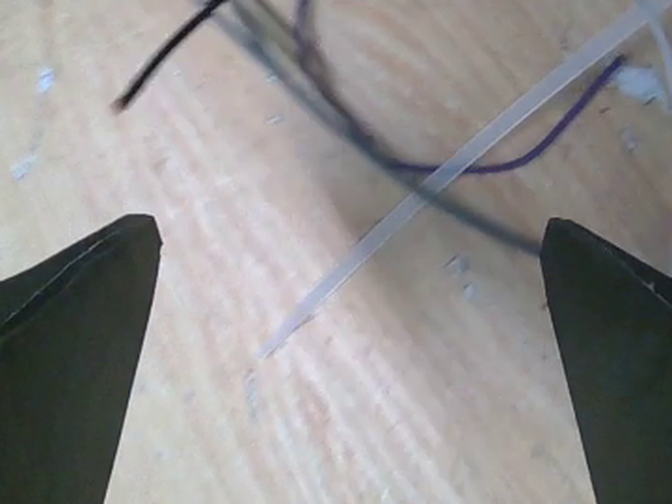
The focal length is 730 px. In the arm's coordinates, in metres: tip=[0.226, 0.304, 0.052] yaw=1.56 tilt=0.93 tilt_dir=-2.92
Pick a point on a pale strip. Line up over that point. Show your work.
Pale strip: pixel (620, 30)
Going straight down, the gripper lands at: (399, 219)
Gap right in the image ≈ 0.056 m
Gap up in the image ≈ 0.046 m
Image right, in the arm's axes = (cos(yaw), sin(yaw)) = (cos(1.56), sin(1.56)) = (0.011, 1.000)
Image up, in the arm's axes = (-sin(yaw), cos(yaw)) = (-1.000, 0.011)
Move = gap right × image right + gap up × image up = 0.056 × (0.011, 1.000) + 0.046 × (-1.000, 0.011) = (-0.045, 0.057) m
New position = tip + move = (0.226, 0.304) + (-0.045, 0.057) = (0.181, 0.361) m
Distance to move = √((-0.045)² + 0.057²) = 0.073 m
Already lined up (within 0.02 m)? 0.073 ≥ 0.02, so no
